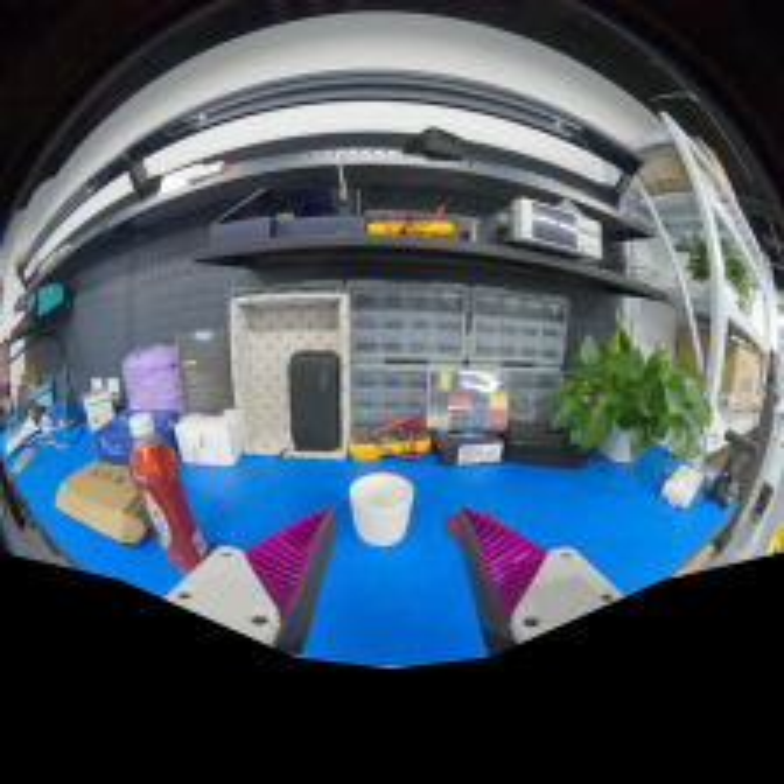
<question>Set the gripper width for the small white cup at (386, 491): how wide is it? No need to be exact.</question>
<answer>Roughly 8 cm.</answer>
<question>In this picture, how far from the camera is the white box at (201, 439)? No need to be exact.</question>
<answer>56 cm.</answer>
<question>Which is closer to the camera if you compare the red-labelled bottle at (152, 467) and the small white cup at (386, 491)?</question>
<answer>The red-labelled bottle sits closer.</answer>
